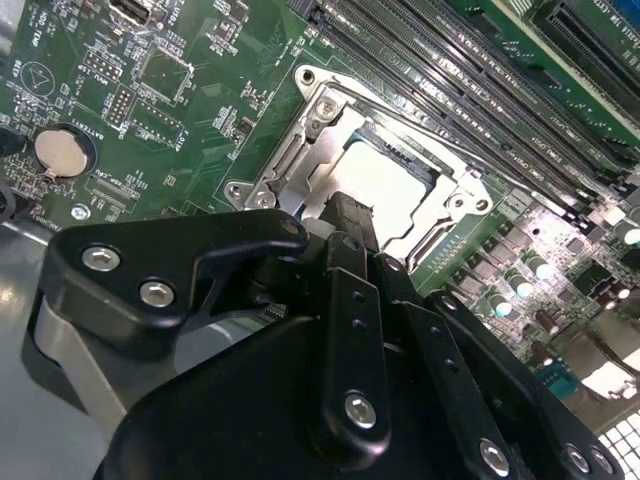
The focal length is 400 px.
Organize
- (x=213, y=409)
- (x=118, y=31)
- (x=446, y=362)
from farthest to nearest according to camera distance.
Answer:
(x=118, y=31) > (x=446, y=362) > (x=213, y=409)

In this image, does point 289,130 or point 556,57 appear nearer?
point 556,57

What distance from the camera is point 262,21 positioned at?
0.476 feet

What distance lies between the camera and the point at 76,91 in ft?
0.51

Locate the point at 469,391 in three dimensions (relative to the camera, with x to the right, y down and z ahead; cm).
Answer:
(3.0, 3.1, 7.8)

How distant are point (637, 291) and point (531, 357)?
0.207 ft

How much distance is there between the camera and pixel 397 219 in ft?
0.57

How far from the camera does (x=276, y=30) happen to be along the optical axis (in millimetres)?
147

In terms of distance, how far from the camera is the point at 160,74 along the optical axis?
0.15 m

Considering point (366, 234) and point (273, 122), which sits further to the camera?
point (273, 122)

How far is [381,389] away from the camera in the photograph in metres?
0.07

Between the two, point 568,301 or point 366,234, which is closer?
point 366,234

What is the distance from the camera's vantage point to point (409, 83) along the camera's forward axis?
15.4cm

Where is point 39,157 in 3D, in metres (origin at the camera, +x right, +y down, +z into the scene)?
(-0.114, -0.033, 0.159)

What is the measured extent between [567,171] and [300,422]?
0.541 ft

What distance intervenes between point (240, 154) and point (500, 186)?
0.379 feet

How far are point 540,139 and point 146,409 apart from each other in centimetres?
17.6

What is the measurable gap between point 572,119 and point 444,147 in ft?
0.17

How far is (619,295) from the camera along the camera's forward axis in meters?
0.19

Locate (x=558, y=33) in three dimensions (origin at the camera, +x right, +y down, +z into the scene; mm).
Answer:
(87, -75, 143)

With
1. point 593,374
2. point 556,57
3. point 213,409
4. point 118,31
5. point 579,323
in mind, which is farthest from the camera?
point 579,323

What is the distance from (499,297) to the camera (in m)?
0.20

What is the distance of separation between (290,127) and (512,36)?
0.276 feet
